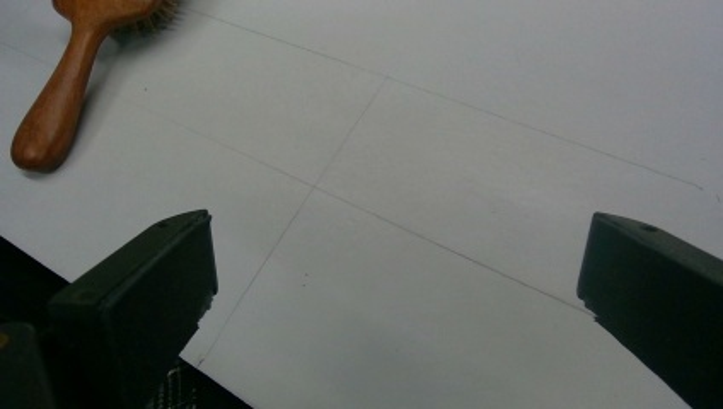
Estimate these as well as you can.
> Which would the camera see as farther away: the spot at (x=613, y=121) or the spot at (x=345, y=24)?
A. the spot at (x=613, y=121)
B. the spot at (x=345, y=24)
B.
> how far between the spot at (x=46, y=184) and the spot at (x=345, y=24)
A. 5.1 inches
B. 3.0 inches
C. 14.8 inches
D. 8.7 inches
D.
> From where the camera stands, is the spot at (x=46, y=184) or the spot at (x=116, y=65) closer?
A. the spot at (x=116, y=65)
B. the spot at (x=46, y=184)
B.
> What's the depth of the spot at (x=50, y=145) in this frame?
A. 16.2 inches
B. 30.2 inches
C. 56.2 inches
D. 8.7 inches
D.
